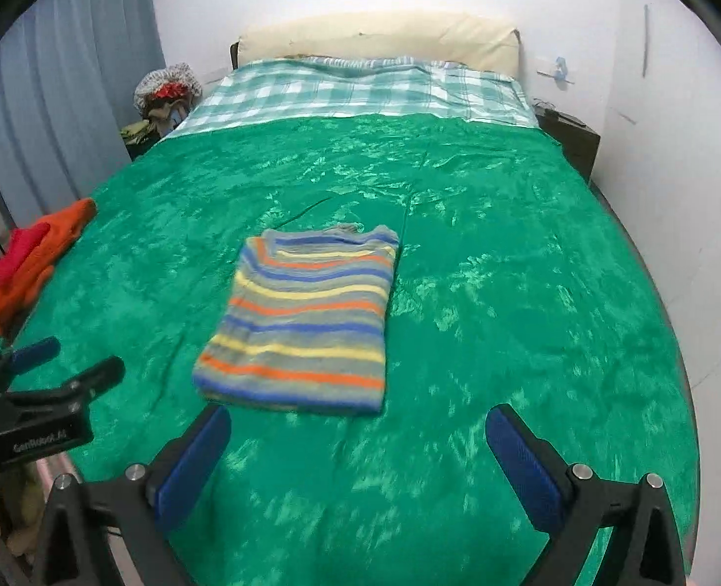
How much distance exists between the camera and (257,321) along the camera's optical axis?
0.298 meters

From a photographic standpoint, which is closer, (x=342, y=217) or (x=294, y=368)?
(x=294, y=368)

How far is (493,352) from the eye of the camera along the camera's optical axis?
0.279 metres

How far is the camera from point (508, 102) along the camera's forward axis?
100.4cm

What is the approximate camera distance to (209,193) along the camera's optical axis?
0.575 metres

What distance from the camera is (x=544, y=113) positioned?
109.9cm

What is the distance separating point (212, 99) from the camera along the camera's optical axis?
125.1 cm

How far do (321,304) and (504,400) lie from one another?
0.206m

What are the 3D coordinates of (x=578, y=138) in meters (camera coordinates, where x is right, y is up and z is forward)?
(1.092, 0.806, 1.062)

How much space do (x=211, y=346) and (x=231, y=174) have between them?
1.722 feet

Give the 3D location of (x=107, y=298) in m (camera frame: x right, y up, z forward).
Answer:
(-0.430, 0.001, 0.376)

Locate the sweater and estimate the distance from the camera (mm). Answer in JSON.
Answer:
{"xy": [302, 325], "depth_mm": 291}

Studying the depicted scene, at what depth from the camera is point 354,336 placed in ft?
0.909

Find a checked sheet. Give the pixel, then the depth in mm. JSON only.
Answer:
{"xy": [352, 94], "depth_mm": 1086}

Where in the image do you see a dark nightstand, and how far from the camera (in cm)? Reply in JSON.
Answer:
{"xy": [569, 138], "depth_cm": 108.5}

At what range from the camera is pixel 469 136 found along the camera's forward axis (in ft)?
2.360

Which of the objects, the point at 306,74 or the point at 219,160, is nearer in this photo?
the point at 219,160

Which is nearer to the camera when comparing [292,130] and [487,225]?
[487,225]

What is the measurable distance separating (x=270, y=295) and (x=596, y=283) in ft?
1.364

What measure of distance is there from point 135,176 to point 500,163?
3.786 feet
